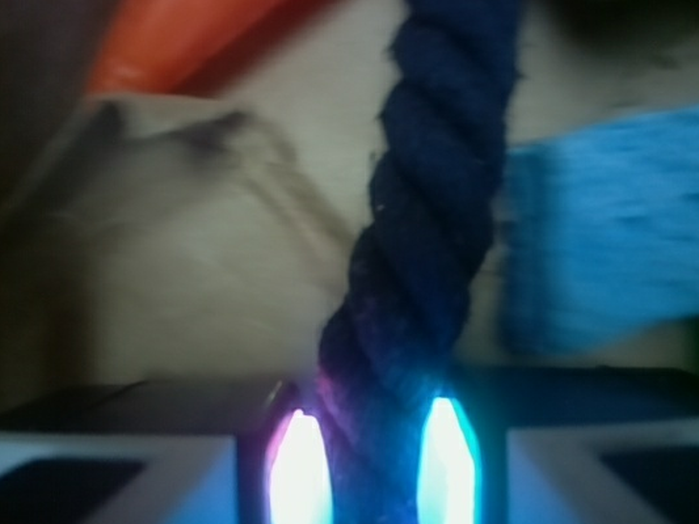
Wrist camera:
Input: Is a light blue sponge visible? Return a boolean.
Output: true
Input: Depth of pixel (510, 59) from the viewer (inches)? Digits only.
Output: 2.6
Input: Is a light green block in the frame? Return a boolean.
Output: false
